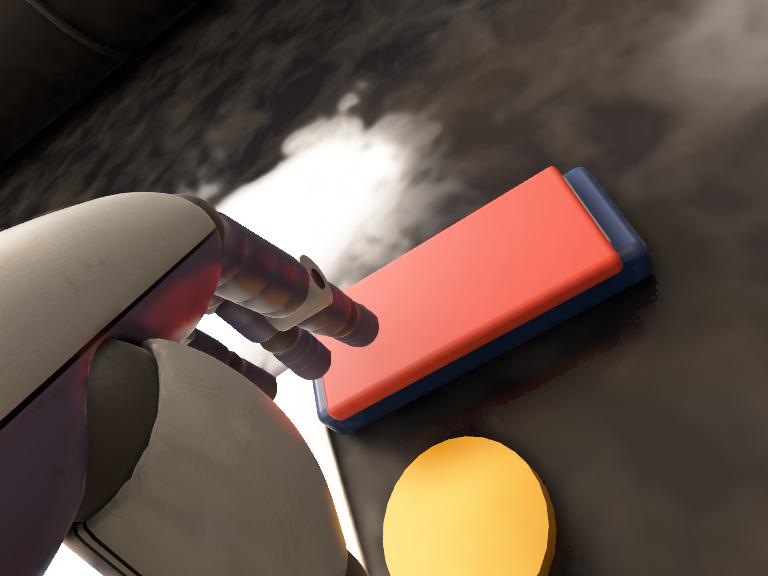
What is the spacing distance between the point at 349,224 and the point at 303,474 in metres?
0.268

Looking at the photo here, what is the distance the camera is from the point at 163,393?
0.078 meters

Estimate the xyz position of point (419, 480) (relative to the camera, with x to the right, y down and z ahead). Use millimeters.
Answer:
(14, 74, 229)

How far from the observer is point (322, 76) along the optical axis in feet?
1.536

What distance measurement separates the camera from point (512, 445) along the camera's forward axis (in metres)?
0.226

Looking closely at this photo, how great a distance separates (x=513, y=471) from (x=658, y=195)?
5.13 inches

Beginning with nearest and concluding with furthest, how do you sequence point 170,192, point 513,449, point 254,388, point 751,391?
point 254,388 < point 751,391 < point 513,449 < point 170,192

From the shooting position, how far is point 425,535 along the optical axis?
0.216 meters

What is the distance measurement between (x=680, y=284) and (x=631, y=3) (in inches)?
7.17

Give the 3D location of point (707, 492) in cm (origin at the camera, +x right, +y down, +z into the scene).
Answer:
(10.0, 6.3, 18.4)

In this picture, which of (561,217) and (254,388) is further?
(561,217)

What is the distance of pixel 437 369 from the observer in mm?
235

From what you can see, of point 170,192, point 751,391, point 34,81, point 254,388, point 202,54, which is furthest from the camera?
point 34,81

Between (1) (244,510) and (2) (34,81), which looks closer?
(1) (244,510)

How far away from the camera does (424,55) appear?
405mm

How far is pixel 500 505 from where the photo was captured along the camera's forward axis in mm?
208

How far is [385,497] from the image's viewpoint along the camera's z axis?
243 mm

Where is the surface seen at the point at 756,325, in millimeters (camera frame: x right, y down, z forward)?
(126, 13, 202)

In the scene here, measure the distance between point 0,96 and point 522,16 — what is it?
0.621 m

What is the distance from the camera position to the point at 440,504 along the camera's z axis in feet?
0.721

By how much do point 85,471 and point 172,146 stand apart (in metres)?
0.532

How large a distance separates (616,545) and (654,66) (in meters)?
0.221

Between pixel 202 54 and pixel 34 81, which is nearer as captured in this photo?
pixel 202 54
